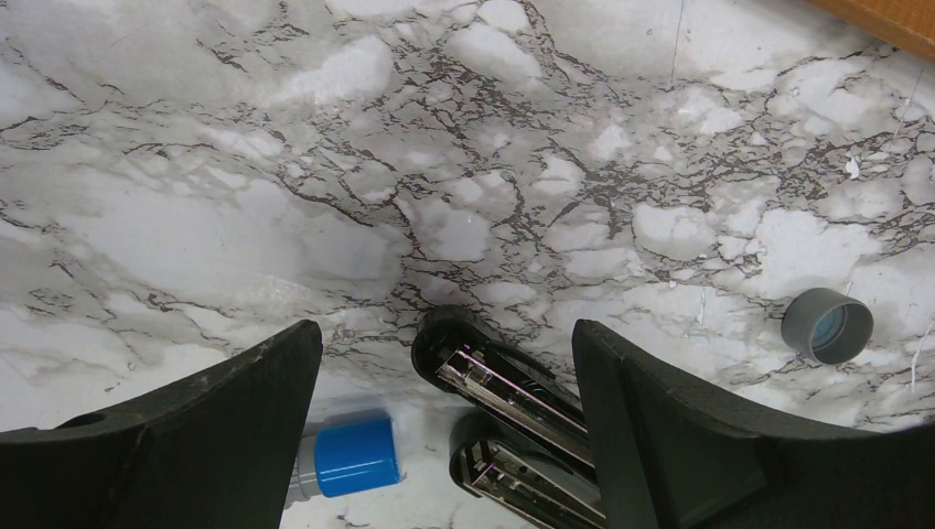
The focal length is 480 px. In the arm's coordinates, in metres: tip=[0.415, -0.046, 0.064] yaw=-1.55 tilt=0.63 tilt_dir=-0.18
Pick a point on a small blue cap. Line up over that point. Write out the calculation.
Small blue cap: at (355, 452)
Spot straight below the gripper: (435, 286)
Gap right in the picture ≈ -0.035 m
Gap up in the picture ≈ -0.061 m
Picture right, in the arm's axes = (cos(yaw), sin(yaw)) = (cos(-1.55), sin(-1.55)) = (0.021, -1.000)
Picture up, in the arm's axes = (-sin(yaw), cos(yaw)) = (1.000, 0.021)
Move = gap right × picture right + gap up × picture up = -0.035 × (0.021, -1.000) + (-0.061) × (1.000, 0.021) = (-0.062, 0.034) m
Target = tip + move = (0.415, -0.046) + (-0.062, 0.034) = (0.353, -0.012) m
Distance to move = √((-0.062)² + 0.034²) = 0.071 m
Lined up to begin with (within 0.02 m)? 0.071 ≥ 0.02, so no
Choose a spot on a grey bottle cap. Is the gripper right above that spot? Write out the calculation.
Grey bottle cap: at (826, 320)
Spot straight below the gripper: (435, 286)
Gap right in the picture ≈ 0.184 m
Gap up in the picture ≈ -0.023 m
Picture right, in the arm's axes = (cos(yaw), sin(yaw)) = (cos(-1.55), sin(-1.55)) = (0.021, -1.000)
Picture up, in the arm's axes = (-sin(yaw), cos(yaw)) = (1.000, 0.021)
Move = gap right × picture right + gap up × picture up = 0.184 × (0.021, -1.000) + (-0.023) × (1.000, 0.021) = (-0.019, -0.184) m
Target = tip + move = (0.415, -0.046) + (-0.019, -0.184) = (0.396, -0.230) m
Distance to move = √((-0.019)² + (-0.184)²) = 0.185 m
Lined up (within 0.02 m)? 0.185 ≥ 0.02, so no
